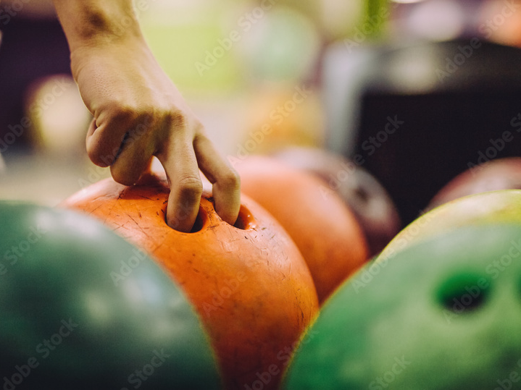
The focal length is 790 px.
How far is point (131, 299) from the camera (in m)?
0.522
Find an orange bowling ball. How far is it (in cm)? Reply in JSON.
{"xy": [309, 219], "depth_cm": 84.2}
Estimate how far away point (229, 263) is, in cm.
63.9
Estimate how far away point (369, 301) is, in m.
0.514
